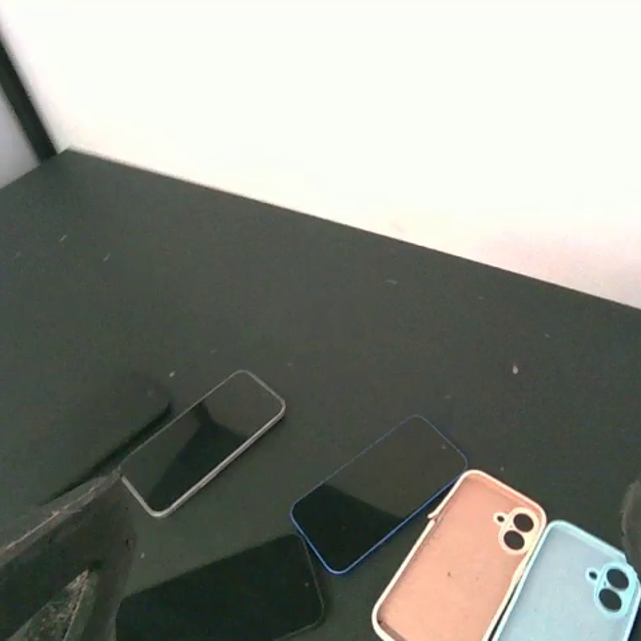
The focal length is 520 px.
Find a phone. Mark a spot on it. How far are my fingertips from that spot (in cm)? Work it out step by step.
Where the fingertips would meet: at (378, 504), depth ≈ 9.6 cm
Phone: at (373, 494), depth ≈ 43.6 cm
Forward = object depth − fingertip depth = 43.6 − 9.6 = 34.0 cm
Right of the fingertips ≈ 0.6 cm
Down from the fingertips ≈ 11.1 cm
Distance = √(forward² + right² + down²) = √(34.0² + 0.6² + 11.1²) = 35.8 cm
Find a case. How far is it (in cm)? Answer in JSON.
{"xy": [557, 604], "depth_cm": 37.6}
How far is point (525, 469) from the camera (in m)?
0.453
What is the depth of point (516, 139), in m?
0.513
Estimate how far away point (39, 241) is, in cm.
69.4
